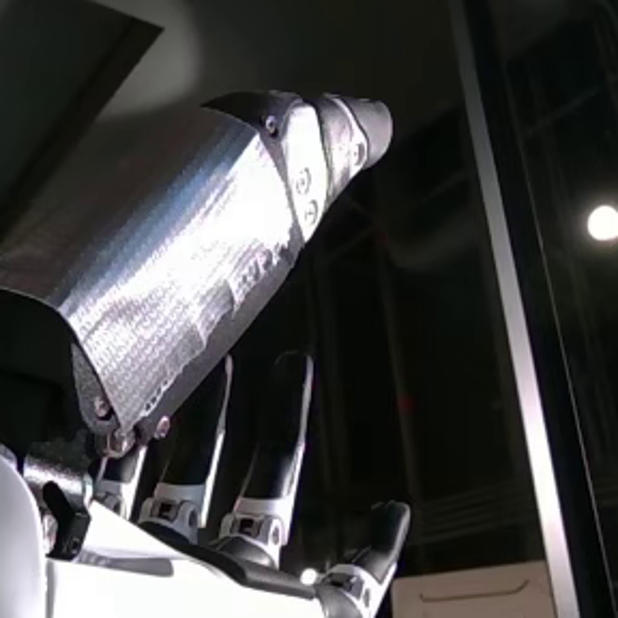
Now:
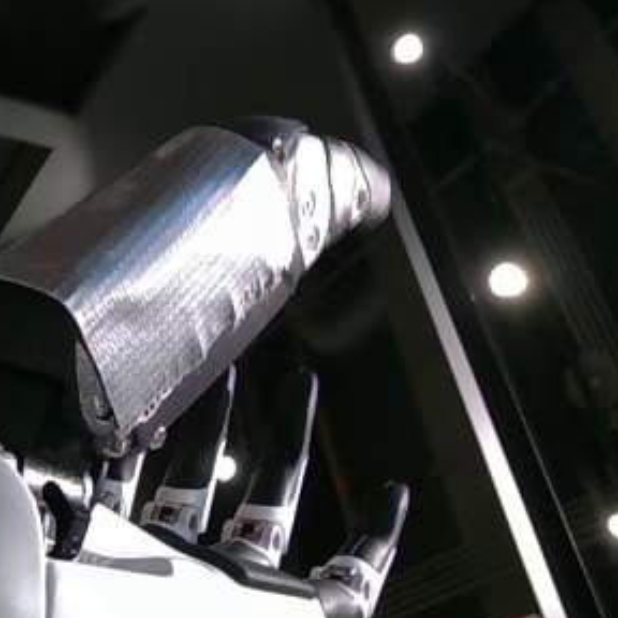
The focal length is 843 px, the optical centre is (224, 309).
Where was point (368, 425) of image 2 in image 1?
[438, 349]
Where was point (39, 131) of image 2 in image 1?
[151, 9]
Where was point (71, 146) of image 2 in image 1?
[182, 29]
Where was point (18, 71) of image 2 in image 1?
out of view
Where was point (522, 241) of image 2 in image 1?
out of view
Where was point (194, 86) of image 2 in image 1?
out of view
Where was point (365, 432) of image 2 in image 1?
[435, 355]
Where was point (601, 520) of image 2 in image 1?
out of view
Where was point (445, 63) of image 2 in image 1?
out of view
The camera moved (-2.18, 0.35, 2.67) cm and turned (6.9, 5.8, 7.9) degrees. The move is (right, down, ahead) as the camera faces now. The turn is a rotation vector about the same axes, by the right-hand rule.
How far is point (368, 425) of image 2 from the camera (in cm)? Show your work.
Same point in image 1: (438, 349)
Lens distortion: small
Without the rotation = (438, 349) rotated by (-6.9, -5.8, -7.9) degrees = (361, 426)
Shift in x = 361 - 368 = -7 px, too small to triangulate
Depth by eye ≈ 413.3 cm
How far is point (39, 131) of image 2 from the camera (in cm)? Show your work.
Same point in image 1: (151, 9)
Lens distortion: small
Without the rotation = (151, 9) rotated by (-6.9, -5.8, -7.9) degrees = (35, 133)
Shift in x = 35 - 39 = -4 px, too small to triangulate
Depth by eye ≈ 403.8 cm
